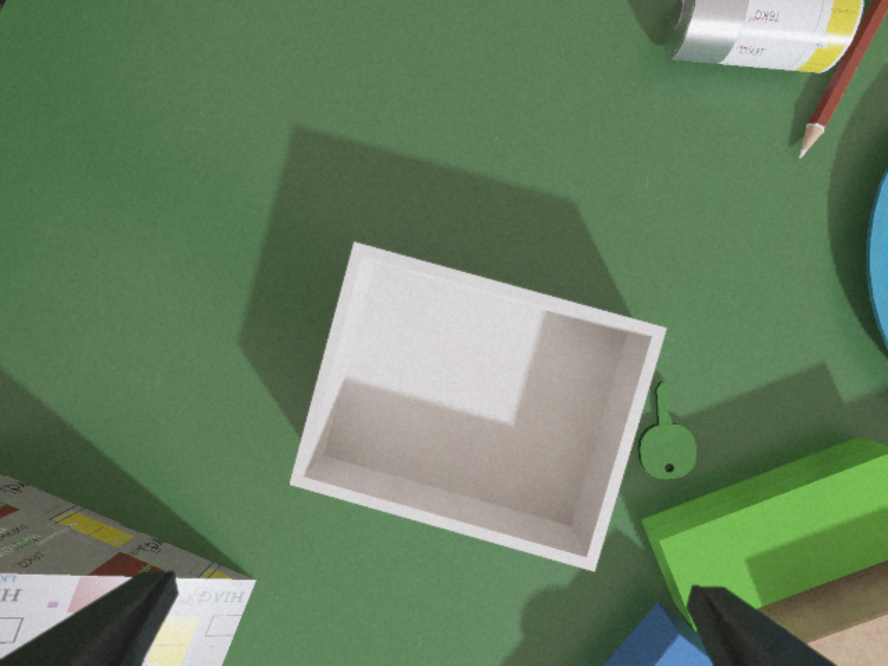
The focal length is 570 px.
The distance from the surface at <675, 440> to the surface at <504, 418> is 7.4 centimeters.
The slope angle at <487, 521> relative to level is 90°.
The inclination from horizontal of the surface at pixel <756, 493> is 90°.
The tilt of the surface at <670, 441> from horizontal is 0°.
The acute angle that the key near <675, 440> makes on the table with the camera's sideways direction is 86°.
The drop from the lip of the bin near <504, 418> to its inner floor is 3.2 centimeters.
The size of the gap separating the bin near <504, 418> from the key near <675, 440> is 1.5 centimeters.
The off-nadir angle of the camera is 3°.
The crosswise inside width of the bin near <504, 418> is 8.8 centimeters.
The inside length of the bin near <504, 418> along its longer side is 11.3 centimeters.
